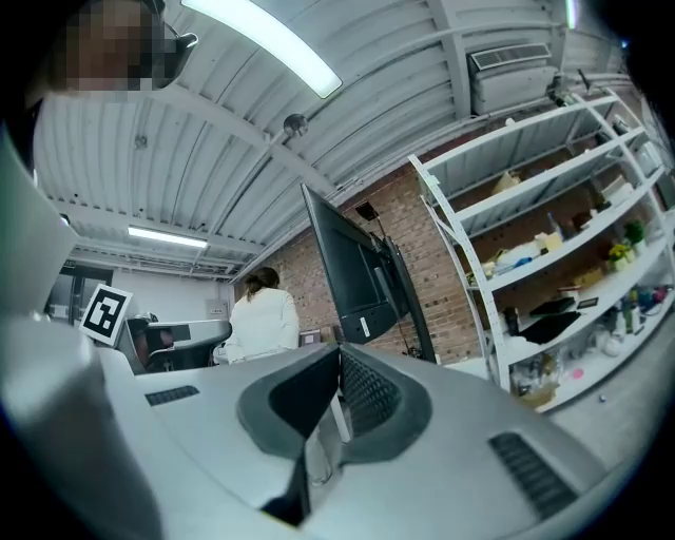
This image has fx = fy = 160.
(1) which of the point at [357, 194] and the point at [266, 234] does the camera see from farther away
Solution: point at [266, 234]
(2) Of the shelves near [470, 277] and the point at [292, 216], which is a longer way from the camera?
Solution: point at [292, 216]
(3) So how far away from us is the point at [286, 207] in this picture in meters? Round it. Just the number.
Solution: 2.3
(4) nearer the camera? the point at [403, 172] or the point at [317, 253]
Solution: point at [403, 172]
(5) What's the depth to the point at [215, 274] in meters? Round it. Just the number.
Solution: 3.2
